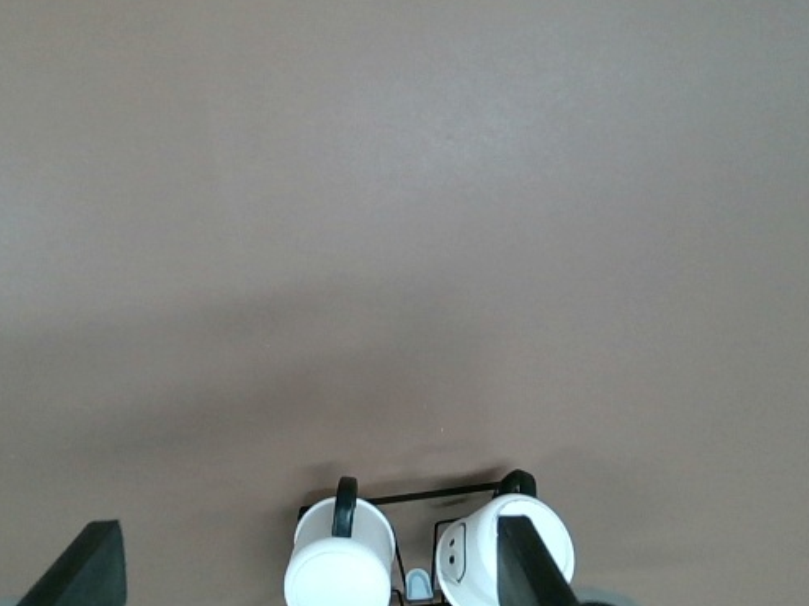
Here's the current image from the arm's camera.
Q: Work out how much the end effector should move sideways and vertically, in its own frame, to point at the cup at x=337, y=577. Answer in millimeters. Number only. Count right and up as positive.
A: [1, -206]
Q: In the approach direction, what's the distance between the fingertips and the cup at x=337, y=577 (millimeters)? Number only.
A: 325
